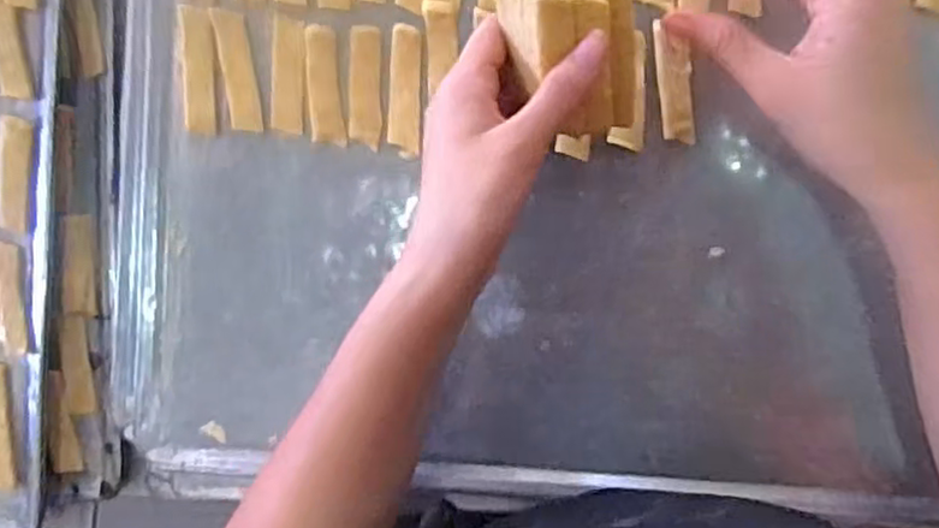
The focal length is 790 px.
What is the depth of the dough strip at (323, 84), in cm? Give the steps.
Edge pixels: (315, 23), (328, 143)
Real size ~ 6.4 cm
Size in pixels = sqrt((328 - 315)**2 + (143 - 23)**2) = 121 px
Depth = focal length * real size / size in pixels = 790 * 6.4 / 121 = 41.8 cm
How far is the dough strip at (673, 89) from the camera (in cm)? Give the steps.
Edge pixels: (661, 21), (672, 141)
Real size ~ 6.1 cm
Size in pixels = sqrt((672 - 661)**2 + (141 - 21)**2) = 121 px
Depth = focal length * real size / size in pixels = 790 * 6.1 / 121 = 39.8 cm
